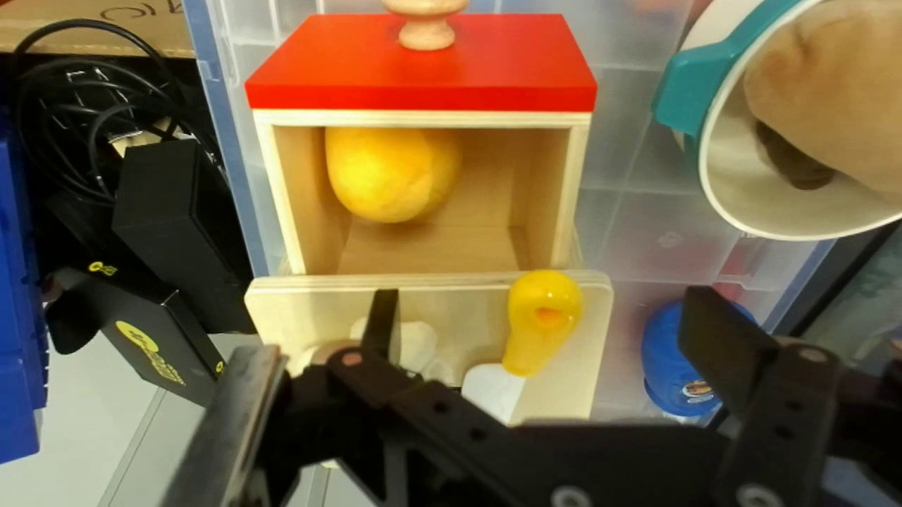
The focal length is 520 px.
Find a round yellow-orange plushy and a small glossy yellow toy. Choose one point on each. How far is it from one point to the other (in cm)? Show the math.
Round yellow-orange plushy: pixel (391, 173), depth ≈ 21.4 cm
Small glossy yellow toy: pixel (542, 317), depth ≈ 18.8 cm
Offset in the image plane ≈ 8.1 cm
Depth offset = 21.4 - 18.8 = 2.6 cm
Straight-line distance = sqrt(offset in the image plane^2 + depth offset^2) = sqrt(8.1^2 + 2.6^2) = 8.5 cm
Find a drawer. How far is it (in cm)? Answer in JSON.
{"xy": [494, 64], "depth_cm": 18.2}
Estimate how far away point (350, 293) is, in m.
0.209
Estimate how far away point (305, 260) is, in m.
0.218
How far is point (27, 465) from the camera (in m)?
0.907
